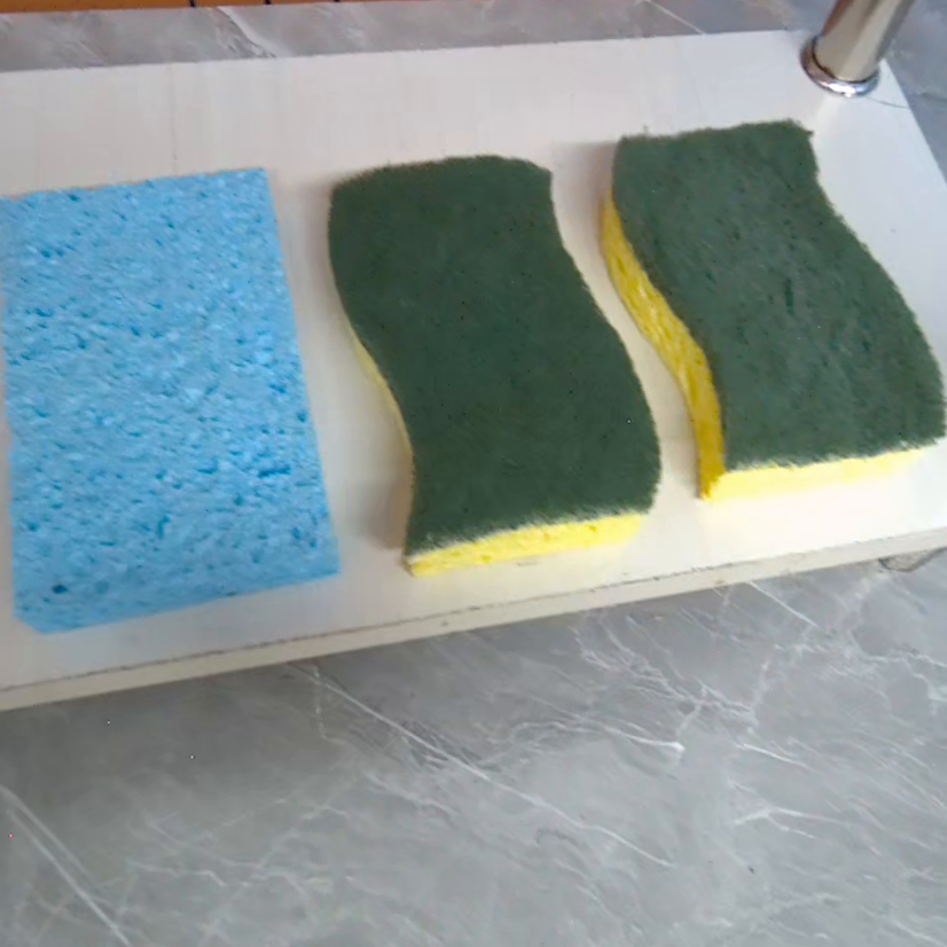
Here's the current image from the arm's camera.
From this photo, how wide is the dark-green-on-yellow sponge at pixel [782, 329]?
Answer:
7 centimetres.
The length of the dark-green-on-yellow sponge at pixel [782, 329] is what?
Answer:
11 centimetres.
